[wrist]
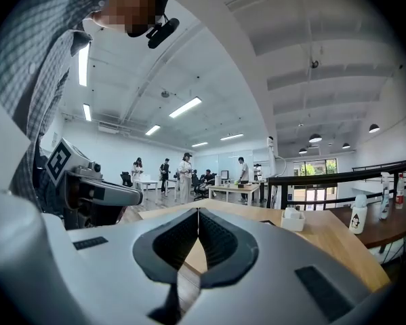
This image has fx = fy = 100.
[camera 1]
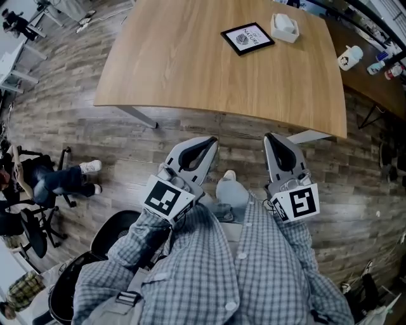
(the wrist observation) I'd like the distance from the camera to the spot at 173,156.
Approximately 6.3 metres.

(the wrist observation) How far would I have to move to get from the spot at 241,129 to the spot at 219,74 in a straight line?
Approximately 3.6 metres.

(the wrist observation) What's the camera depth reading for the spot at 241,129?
Approximately 5.4 metres.

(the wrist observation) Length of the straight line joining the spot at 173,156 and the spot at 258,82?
Approximately 5.9 metres.

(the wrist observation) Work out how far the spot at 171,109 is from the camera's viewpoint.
Approximately 3.8 metres.

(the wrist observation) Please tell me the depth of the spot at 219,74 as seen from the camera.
Approximately 2.2 metres.

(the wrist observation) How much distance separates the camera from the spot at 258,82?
Approximately 1.0 metres.

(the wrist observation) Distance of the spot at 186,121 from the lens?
Approximately 4.9 metres.

